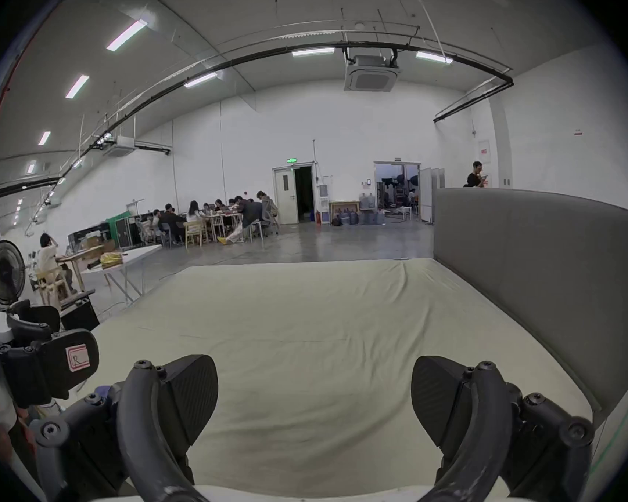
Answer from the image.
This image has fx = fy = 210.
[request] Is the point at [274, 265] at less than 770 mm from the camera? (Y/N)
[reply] N
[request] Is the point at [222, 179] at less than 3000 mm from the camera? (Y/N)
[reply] N
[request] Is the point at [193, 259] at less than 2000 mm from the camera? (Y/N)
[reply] N
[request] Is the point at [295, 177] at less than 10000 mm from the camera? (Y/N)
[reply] Y
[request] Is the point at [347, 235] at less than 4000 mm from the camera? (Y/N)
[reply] N
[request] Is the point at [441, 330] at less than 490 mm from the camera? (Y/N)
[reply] N
